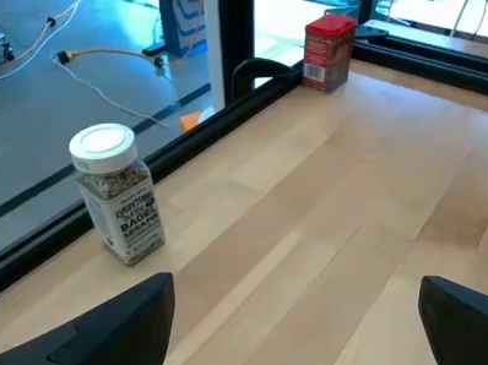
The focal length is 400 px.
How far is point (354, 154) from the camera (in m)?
0.44
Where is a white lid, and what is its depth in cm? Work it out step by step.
Pixel: (103, 145)
Edge pixels: (71, 157), (132, 140)
Size in the image = √((132 - 71)² + (157 - 140)²) = 63 px
Actual size ≈ 4.2 cm
Depth = focal length × actual size / size in the image = 400 × 4.2 / 63 = 26.7 cm
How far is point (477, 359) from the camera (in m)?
0.08
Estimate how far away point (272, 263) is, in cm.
33.2
